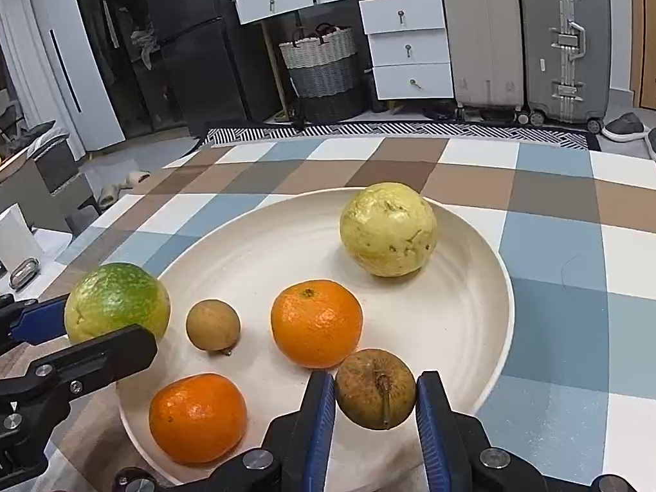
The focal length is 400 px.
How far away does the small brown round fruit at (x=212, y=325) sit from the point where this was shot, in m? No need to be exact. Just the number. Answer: 0.17
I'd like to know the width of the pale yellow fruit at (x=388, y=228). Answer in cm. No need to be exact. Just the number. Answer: 5
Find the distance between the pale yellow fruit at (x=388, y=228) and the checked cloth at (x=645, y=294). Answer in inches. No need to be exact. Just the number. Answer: 6
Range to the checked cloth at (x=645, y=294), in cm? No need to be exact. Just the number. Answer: 17
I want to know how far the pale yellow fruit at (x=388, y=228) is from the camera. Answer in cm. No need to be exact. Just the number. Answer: 17
